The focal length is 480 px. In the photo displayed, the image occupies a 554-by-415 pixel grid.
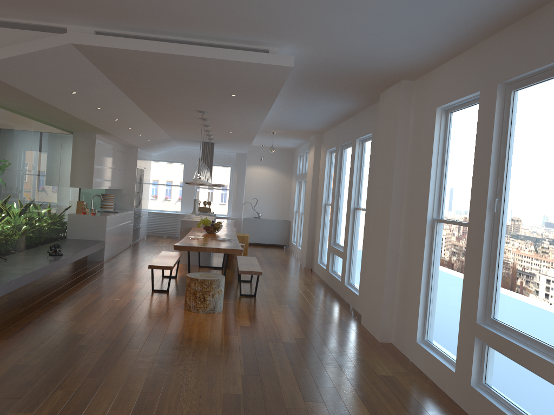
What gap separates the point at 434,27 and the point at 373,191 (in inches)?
95.5

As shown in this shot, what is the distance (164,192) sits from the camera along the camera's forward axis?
13.8 meters

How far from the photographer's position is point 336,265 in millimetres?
7898

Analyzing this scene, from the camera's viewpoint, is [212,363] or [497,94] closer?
[497,94]

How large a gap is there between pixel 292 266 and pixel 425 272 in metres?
5.53

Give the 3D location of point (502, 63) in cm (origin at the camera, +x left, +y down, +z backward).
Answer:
(-155, -99, -329)

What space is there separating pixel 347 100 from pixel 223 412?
165 inches

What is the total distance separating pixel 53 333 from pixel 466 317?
11.8ft

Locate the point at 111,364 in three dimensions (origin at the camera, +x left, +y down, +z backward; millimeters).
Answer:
(1317, 1248, -3809)

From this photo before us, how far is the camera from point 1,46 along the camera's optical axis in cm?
389

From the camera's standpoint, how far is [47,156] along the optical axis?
7411 mm

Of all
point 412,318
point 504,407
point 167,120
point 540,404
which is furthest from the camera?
point 167,120

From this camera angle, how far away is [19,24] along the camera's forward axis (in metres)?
3.94

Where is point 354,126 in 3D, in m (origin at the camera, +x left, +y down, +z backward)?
(-1.15, -1.21, -7.11)

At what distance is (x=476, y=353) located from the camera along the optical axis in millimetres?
3388

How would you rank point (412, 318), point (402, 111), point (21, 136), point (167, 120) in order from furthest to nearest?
point (167, 120) → point (21, 136) → point (402, 111) → point (412, 318)

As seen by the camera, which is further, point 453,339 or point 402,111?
point 402,111

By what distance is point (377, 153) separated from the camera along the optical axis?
549 cm

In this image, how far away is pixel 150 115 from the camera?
24.6 feet

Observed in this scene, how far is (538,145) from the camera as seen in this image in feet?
9.73

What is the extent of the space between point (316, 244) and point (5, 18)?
21.7ft

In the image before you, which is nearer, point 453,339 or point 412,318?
point 453,339

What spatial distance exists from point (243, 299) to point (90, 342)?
2495 millimetres
